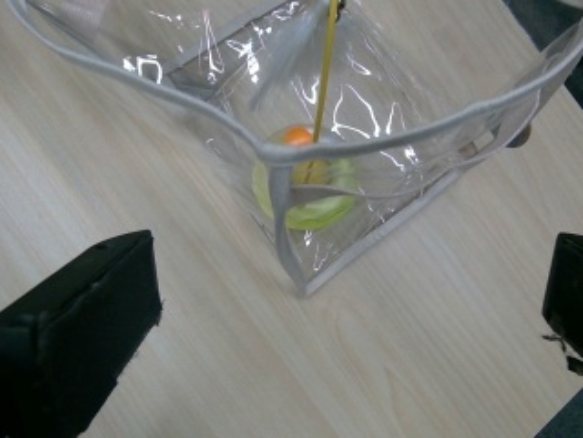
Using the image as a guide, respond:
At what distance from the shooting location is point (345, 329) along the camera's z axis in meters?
0.36

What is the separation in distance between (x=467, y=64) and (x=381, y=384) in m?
0.33

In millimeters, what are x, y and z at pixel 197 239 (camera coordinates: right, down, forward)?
(-82, 18, 353)

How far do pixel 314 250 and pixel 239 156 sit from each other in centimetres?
11.1

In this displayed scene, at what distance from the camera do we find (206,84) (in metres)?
0.37

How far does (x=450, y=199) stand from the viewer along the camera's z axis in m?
0.38

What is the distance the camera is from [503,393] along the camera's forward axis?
367 mm

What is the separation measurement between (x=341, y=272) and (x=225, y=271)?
10.5 centimetres

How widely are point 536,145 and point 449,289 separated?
0.18 m

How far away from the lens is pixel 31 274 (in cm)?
33.7

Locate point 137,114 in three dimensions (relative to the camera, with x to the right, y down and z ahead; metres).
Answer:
(-0.137, -0.094, 0.361)

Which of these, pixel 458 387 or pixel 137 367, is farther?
pixel 458 387

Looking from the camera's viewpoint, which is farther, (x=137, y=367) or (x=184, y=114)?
(x=184, y=114)

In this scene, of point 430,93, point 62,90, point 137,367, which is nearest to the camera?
point 137,367

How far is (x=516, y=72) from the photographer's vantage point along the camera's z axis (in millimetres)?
409

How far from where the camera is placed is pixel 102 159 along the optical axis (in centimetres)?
35.4

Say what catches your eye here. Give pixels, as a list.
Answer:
- thin yellow cord [325, 75]

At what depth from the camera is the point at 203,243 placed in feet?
1.16
